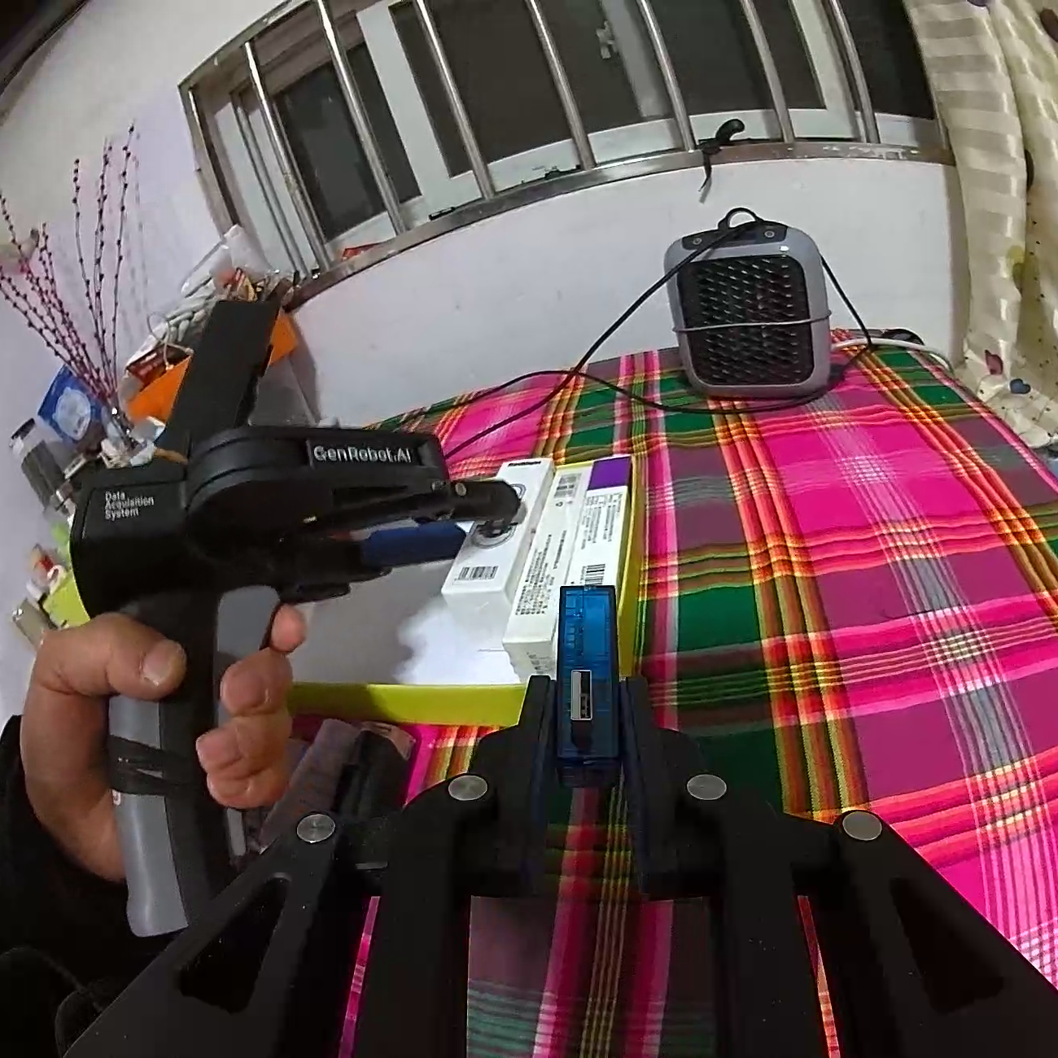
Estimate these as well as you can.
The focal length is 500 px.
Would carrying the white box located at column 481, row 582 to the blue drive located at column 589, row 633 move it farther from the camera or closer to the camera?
closer
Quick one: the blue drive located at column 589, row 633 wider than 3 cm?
no
